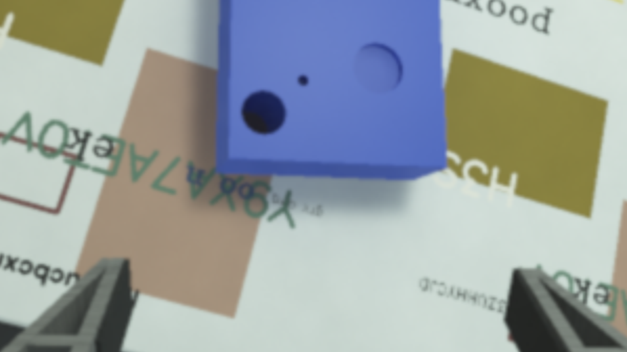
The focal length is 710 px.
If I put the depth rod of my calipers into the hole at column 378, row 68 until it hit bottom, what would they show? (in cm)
Roughly 0.5 centimeters

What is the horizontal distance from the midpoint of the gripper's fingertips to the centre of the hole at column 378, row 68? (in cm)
Roughly 13.4 centimeters

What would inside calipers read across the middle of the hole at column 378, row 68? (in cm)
Roughly 2.5 centimeters

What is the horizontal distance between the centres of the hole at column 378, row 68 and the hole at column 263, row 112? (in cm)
Roughly 6.2 centimeters

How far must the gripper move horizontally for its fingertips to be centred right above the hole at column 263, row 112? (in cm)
Roughly 8.4 centimeters

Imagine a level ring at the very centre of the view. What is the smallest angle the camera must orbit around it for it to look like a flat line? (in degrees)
Roughly 72°

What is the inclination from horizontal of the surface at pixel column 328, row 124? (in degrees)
Roughly 0°

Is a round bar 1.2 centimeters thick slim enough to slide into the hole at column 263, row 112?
Yep

